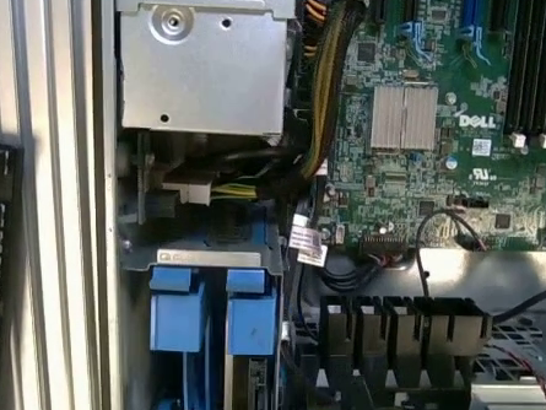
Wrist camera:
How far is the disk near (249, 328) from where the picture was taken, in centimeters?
About 21.1cm.
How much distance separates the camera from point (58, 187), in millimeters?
About 357mm.
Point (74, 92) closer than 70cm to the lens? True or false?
True.
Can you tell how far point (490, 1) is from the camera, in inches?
About 12.4in.
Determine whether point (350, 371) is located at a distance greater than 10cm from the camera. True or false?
True.
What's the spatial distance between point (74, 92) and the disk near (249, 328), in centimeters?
About 22.9cm.
